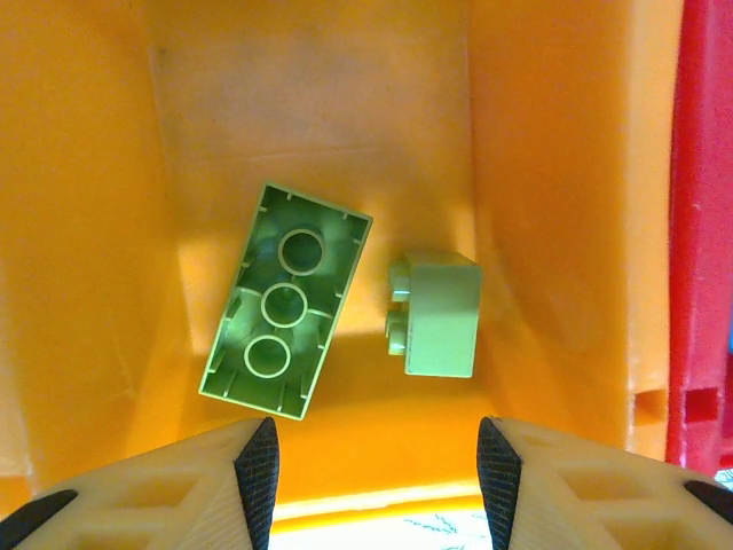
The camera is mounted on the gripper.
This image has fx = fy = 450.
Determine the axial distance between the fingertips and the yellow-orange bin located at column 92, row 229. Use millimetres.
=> 17 millimeters
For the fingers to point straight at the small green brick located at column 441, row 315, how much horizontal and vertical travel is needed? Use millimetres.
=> right by 17 millimeters and up by 9 millimeters
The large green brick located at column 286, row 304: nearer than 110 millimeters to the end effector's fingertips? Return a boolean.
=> true
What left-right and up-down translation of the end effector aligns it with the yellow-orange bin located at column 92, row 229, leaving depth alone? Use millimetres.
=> left by 60 millimeters and up by 40 millimeters
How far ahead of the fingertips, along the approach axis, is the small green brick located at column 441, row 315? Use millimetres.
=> 36 millimeters
